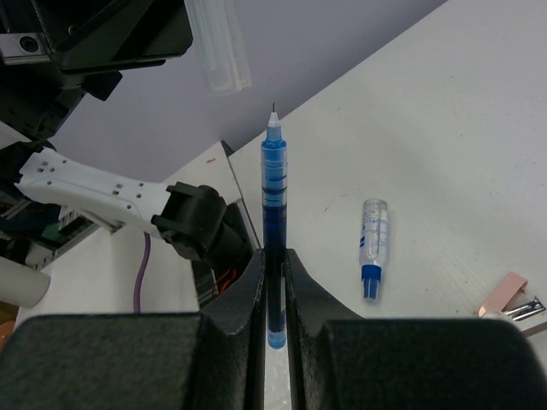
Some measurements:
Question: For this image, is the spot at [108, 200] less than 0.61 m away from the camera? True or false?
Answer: True

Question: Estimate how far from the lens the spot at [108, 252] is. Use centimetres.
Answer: It's roughly 71.5 cm from the lens.

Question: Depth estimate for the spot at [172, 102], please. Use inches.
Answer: I'd estimate 25.1 in.

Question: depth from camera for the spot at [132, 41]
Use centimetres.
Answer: The spot at [132, 41] sits about 13.4 cm away.

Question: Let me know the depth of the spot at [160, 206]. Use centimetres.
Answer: The spot at [160, 206] sits about 41.3 cm away.

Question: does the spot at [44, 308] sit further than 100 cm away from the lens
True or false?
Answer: False

